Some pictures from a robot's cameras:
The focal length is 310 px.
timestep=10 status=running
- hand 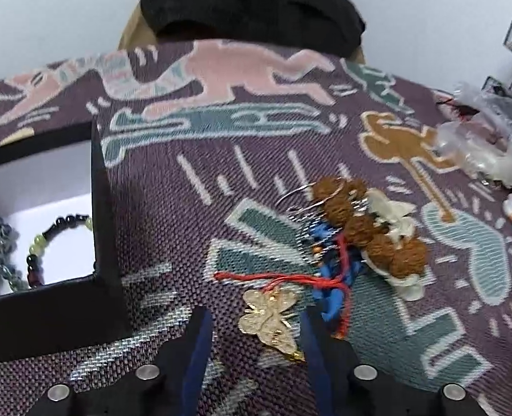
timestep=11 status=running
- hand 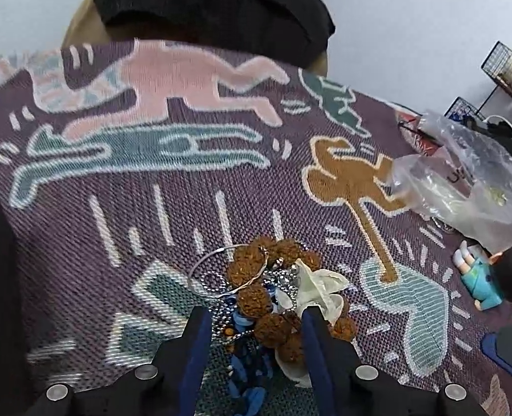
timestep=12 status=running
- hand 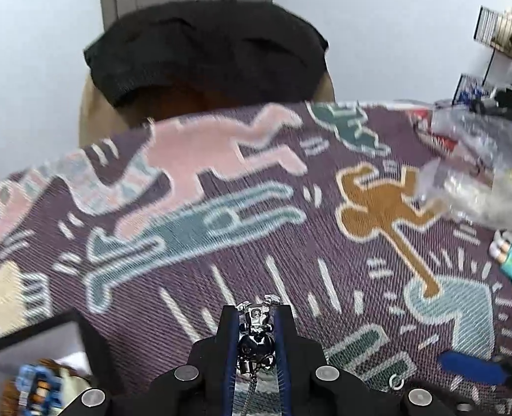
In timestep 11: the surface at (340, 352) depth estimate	8 centimeters
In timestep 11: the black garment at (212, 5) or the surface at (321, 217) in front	The surface at (321, 217)
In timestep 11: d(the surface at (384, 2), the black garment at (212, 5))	80 centimeters
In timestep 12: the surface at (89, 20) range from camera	107 centimeters
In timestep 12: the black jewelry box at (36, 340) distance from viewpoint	15 centimeters
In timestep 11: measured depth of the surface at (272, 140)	31 centimeters
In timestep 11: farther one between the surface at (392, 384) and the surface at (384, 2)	The surface at (384, 2)
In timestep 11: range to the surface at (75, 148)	22 centimeters
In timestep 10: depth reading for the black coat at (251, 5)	51 centimeters
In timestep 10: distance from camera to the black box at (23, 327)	9 centimeters
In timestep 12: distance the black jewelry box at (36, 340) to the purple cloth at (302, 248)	23 centimeters
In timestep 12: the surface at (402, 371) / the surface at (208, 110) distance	54 centimeters
